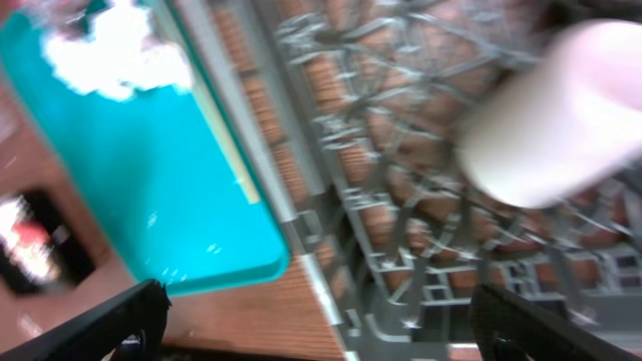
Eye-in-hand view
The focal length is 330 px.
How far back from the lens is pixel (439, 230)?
roughly 11.1 inches
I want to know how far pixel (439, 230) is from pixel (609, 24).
roughly 7.2 inches
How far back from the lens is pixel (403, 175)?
roughly 11.3 inches
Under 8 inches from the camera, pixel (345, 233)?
no
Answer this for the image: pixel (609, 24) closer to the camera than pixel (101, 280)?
yes
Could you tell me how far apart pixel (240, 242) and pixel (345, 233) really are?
roughly 6.4 inches
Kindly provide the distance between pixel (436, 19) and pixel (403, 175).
roughly 4.9 inches
